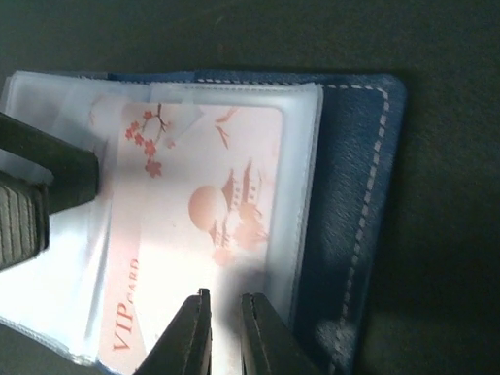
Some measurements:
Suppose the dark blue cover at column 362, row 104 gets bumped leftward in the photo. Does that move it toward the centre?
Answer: yes
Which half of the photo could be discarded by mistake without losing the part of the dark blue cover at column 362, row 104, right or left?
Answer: left
